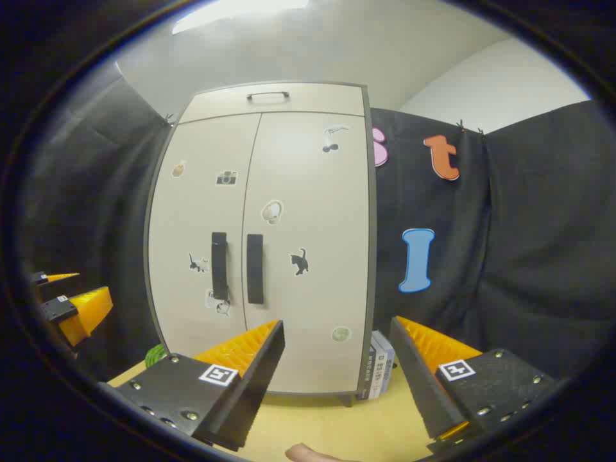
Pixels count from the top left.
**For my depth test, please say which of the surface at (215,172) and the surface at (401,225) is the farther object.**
That would be the surface at (401,225).

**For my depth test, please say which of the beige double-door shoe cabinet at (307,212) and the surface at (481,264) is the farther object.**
That would be the surface at (481,264).

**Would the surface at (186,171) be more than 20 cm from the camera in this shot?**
yes

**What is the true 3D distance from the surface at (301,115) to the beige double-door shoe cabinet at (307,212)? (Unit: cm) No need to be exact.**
My estimate is 27 cm.

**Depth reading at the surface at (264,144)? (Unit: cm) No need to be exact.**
Roughly 41 cm.

